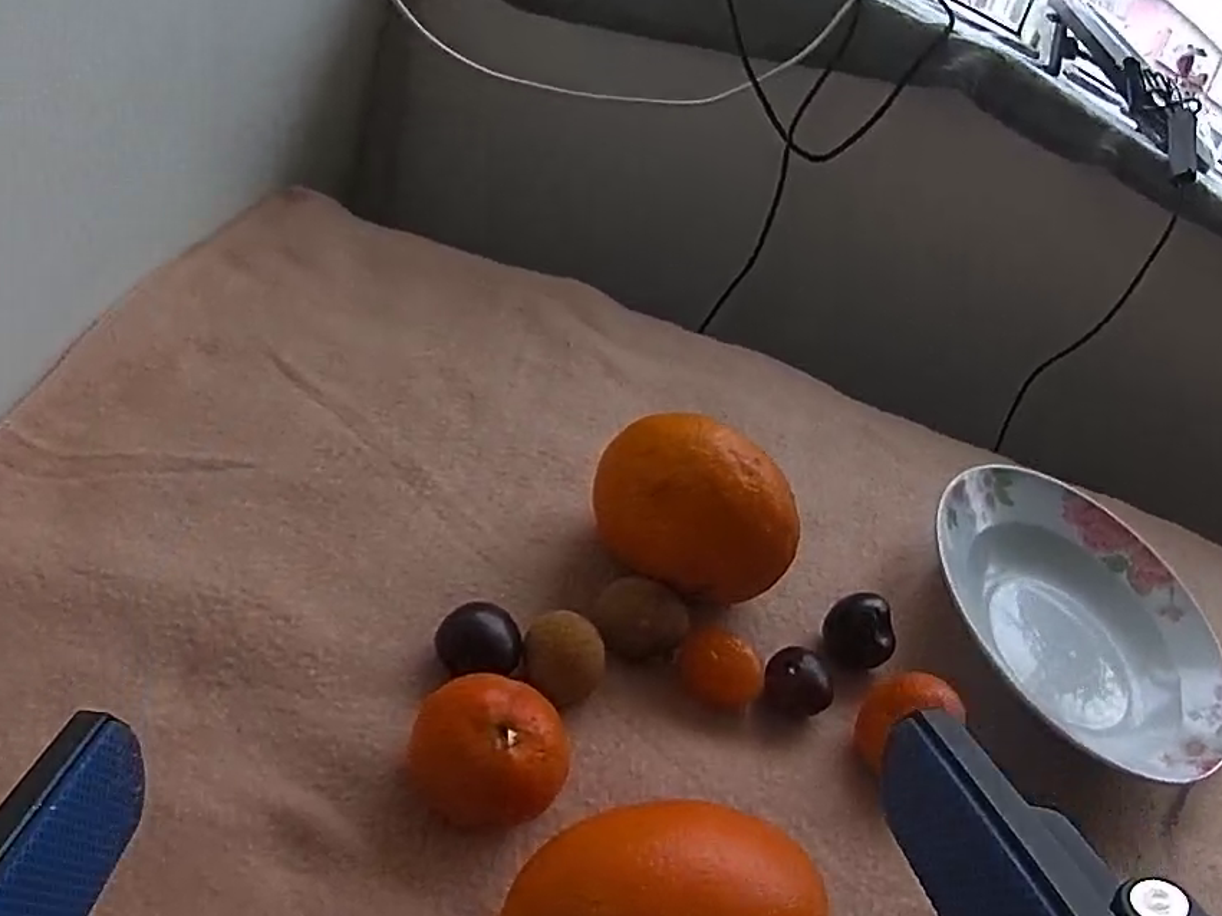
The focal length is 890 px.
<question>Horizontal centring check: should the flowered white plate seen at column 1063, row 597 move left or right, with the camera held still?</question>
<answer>Left</answer>
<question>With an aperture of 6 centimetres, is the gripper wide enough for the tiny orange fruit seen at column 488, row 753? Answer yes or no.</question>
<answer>Yes</answer>
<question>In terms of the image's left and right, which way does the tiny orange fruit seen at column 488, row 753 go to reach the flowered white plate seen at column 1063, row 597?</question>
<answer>Right</answer>
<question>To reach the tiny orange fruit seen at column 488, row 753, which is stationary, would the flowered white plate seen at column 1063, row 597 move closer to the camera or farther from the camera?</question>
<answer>Closer</answer>
